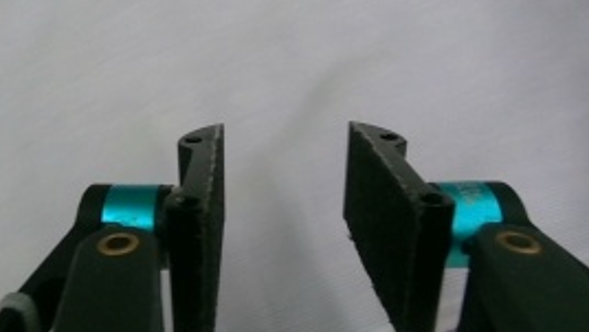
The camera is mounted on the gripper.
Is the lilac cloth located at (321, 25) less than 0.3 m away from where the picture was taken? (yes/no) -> yes
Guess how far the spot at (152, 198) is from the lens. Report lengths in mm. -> approximately 80 mm
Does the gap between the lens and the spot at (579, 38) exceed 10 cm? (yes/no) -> yes
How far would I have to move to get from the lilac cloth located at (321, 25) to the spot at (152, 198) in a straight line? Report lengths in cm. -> approximately 14 cm
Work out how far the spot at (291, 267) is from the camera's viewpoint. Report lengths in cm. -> approximately 15 cm
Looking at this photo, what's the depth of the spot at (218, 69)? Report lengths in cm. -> approximately 19 cm
